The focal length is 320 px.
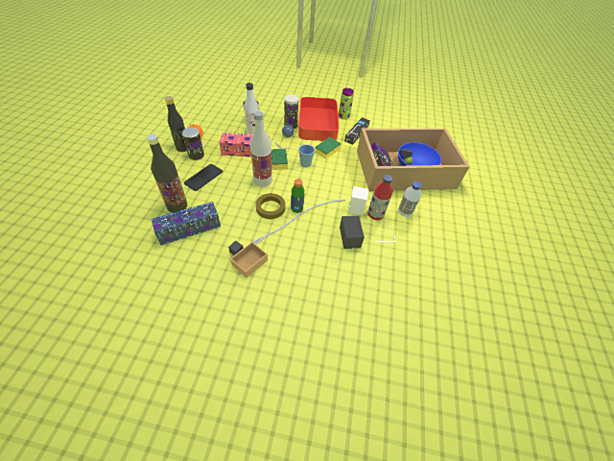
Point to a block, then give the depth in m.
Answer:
(358, 201), 1.176 m

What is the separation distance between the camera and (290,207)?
123.2cm

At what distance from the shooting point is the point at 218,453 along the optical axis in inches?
29.18

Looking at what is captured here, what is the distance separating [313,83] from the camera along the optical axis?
1848mm

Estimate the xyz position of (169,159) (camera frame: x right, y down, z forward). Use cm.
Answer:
(-44.6, -22.8, 104.5)

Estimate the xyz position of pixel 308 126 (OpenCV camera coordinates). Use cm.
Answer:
(0.7, -50.7, 157.2)

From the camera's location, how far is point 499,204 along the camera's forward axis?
131.4cm

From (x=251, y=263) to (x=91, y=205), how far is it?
0.65 m

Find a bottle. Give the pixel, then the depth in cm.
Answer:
[261,153], 116.6 cm

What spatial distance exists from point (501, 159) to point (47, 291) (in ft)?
6.01

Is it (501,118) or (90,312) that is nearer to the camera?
(90,312)

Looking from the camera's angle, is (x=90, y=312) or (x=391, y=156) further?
(x=391, y=156)

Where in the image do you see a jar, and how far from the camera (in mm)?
[291,110], 1467 mm

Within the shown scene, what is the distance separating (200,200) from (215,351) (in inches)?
22.98

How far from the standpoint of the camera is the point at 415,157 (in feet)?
4.76

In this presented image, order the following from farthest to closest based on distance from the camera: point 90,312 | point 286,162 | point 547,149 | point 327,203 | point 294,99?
point 547,149, point 294,99, point 286,162, point 327,203, point 90,312

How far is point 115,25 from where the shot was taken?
2.18 meters

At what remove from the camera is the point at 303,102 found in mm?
1651

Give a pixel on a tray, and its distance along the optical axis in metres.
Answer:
(248, 259), 1.071 metres

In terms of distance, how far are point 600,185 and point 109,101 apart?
2327 millimetres

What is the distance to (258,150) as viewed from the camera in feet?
3.79
